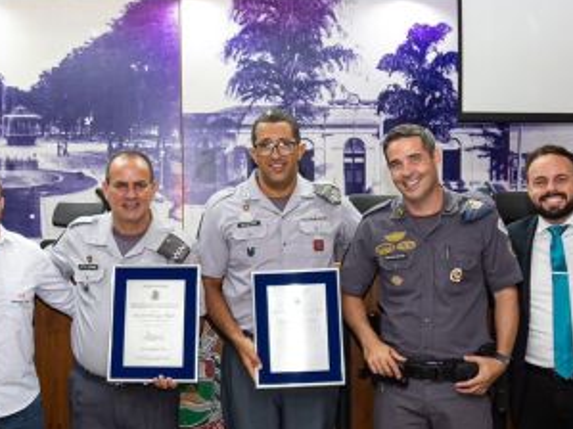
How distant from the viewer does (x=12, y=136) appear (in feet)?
18.3

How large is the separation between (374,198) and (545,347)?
4.76 ft

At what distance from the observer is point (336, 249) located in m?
2.92

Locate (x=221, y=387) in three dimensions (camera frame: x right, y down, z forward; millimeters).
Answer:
(-226, 603, 2882)

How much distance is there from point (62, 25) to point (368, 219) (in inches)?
138

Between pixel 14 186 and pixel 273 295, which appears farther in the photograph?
pixel 14 186

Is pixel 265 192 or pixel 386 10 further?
pixel 386 10

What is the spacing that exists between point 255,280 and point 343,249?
378 mm

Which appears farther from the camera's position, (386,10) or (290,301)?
(386,10)

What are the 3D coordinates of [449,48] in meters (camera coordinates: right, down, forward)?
(1.08, -1.10, 5.92)

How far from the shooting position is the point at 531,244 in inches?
115

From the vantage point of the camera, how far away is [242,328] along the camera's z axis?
2.78 metres

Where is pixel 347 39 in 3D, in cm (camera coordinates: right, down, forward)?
(40, -117, 585)

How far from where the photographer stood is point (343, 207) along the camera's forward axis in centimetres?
294

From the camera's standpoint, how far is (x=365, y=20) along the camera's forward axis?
5856mm

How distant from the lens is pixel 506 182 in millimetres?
6017

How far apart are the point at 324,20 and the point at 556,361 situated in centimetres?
356

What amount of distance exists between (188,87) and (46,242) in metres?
1.75

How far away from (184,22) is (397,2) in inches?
56.5

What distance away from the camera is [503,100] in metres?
5.87

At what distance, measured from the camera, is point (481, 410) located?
2762 millimetres
